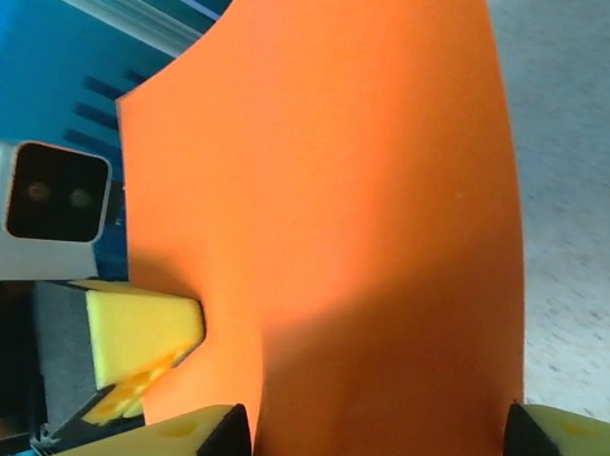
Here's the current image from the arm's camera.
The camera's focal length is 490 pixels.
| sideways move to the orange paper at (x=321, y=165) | left by 1.1 centimeters |
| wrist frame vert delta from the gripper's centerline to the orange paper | up by 4.3 centimeters |
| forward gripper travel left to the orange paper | 2.6 centimeters |
